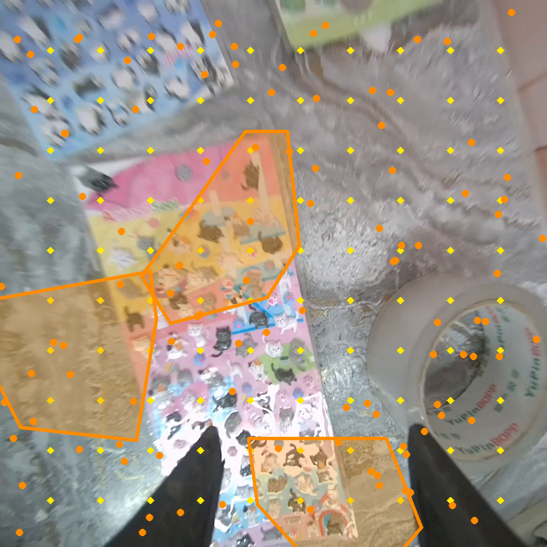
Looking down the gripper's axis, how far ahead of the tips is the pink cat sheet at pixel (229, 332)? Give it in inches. Roughly 3.1 in
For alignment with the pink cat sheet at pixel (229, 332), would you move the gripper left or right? Left
